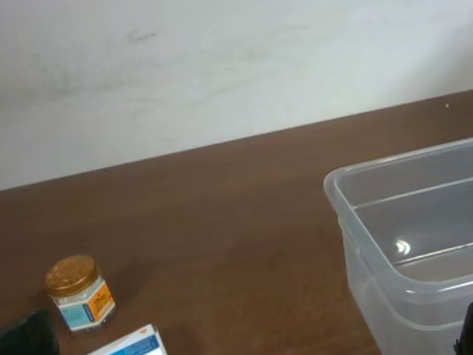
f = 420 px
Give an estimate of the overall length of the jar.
Estimated 5.8 cm.
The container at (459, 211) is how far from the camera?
Approximately 33.5 cm.
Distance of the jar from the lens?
31.3 cm.
